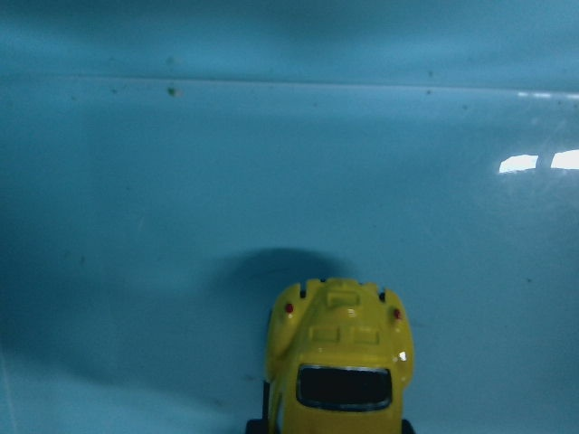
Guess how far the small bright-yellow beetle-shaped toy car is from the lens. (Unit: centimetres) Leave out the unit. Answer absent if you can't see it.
11.0
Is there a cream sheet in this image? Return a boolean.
false
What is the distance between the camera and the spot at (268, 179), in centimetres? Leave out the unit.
15.0
